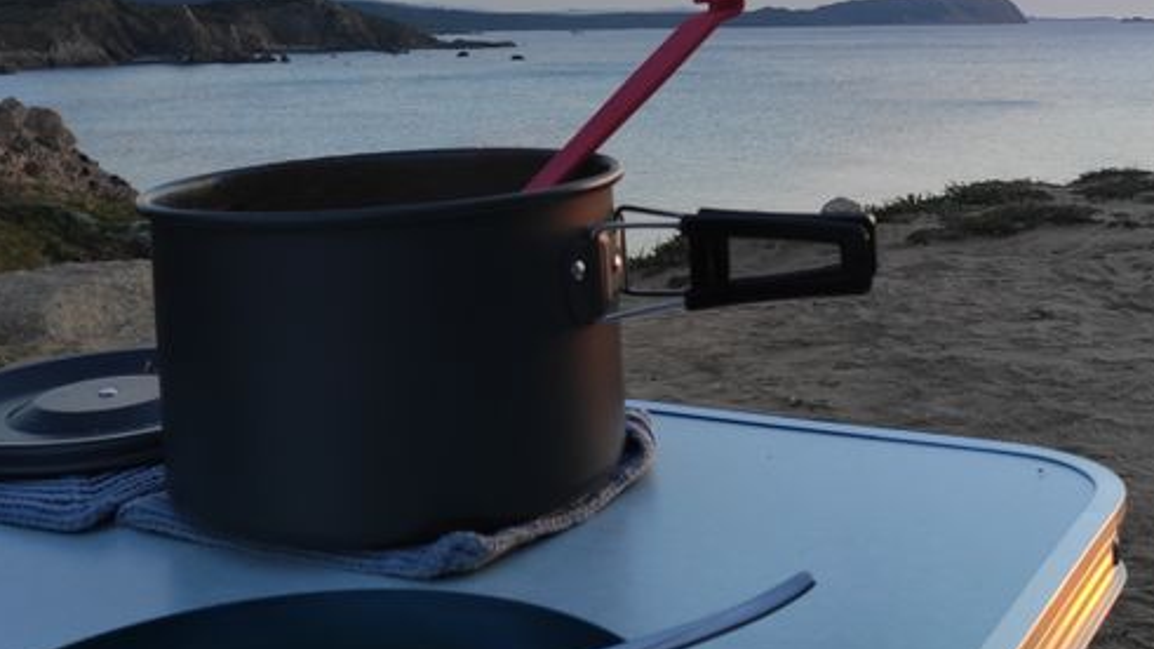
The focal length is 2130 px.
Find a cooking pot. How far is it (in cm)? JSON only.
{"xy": [414, 332], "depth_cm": 67.6}
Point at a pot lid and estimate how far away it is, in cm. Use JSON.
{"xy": [38, 419], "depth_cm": 86.7}
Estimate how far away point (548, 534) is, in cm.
73.4
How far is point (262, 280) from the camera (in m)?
0.677
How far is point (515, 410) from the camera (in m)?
0.707
